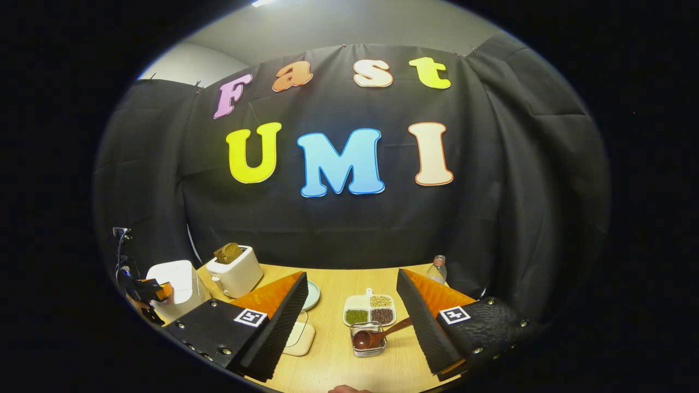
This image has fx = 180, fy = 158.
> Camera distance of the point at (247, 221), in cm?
73.3
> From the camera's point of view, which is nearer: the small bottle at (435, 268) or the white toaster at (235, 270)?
small bottle
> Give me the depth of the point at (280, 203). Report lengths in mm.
714
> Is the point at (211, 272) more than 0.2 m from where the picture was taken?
Yes.
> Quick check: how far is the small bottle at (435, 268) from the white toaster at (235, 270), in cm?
61.2
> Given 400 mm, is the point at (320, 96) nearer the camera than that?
No.
